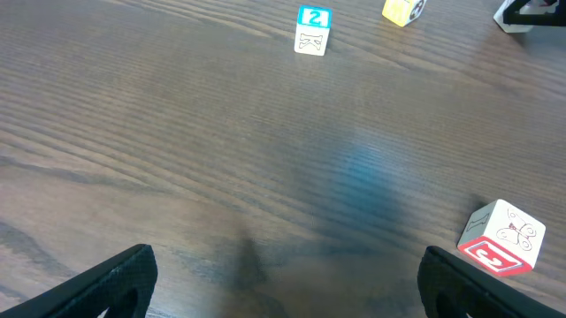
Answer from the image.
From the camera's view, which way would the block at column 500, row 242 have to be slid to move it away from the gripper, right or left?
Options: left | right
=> right
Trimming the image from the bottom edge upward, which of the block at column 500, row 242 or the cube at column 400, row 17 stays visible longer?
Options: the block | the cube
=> the cube
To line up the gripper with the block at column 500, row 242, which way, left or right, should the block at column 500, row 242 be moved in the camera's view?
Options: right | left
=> left
